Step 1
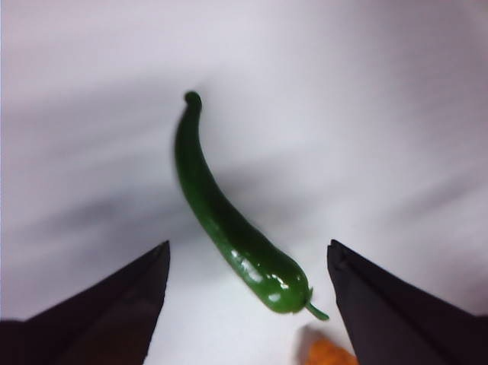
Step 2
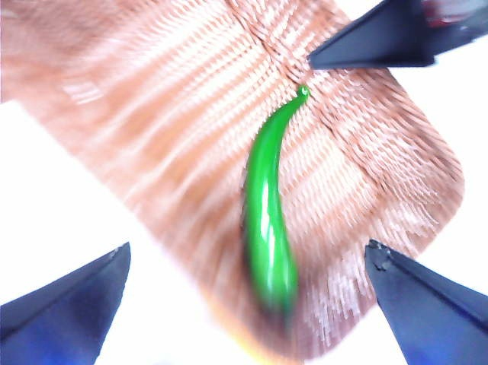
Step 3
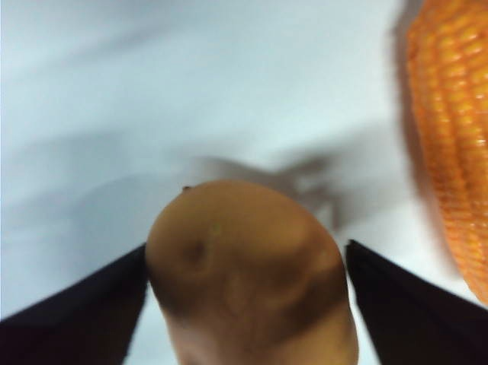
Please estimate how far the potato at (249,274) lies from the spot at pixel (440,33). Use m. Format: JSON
{"answer_m": 0.106}
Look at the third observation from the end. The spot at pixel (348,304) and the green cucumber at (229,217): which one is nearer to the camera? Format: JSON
{"answer": "spot at pixel (348,304)"}
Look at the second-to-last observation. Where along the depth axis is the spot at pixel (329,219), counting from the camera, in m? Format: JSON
{"answer_m": 0.280}
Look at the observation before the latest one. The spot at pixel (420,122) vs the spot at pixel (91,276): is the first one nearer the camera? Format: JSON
{"answer": false}
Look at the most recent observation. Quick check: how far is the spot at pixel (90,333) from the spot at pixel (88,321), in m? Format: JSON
{"answer_m": 0.004}
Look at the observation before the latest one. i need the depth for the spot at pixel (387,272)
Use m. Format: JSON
{"answer_m": 0.101}
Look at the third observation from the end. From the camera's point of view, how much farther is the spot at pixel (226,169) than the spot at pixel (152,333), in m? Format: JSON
{"answer_m": 0.133}
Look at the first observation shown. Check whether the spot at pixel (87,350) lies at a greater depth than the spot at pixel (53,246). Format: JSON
{"answer": false}
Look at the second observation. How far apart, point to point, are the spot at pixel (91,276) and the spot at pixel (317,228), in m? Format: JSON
{"answer_m": 0.209}
